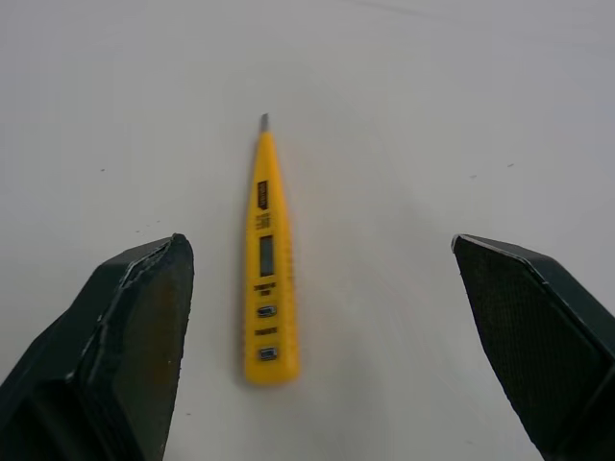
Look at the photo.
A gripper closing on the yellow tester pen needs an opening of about 1.7 centimeters.
